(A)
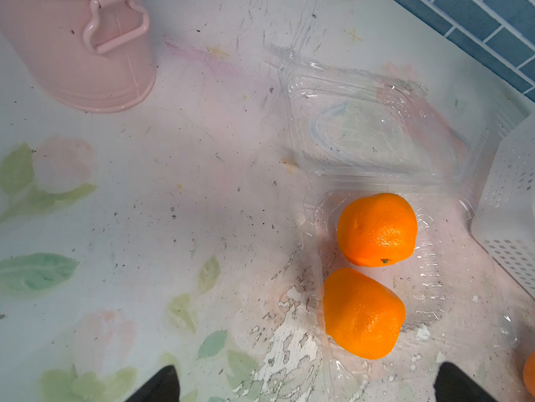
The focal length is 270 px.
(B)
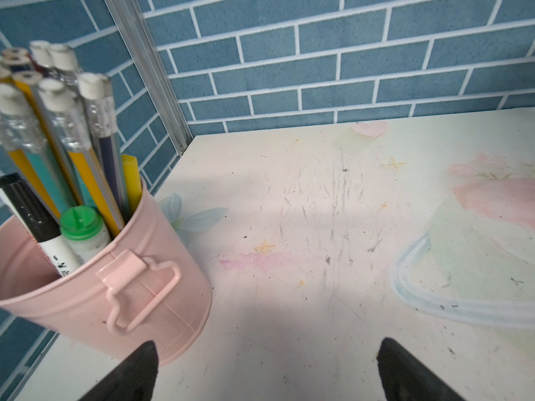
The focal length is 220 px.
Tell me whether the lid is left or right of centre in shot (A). right
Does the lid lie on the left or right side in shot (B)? left
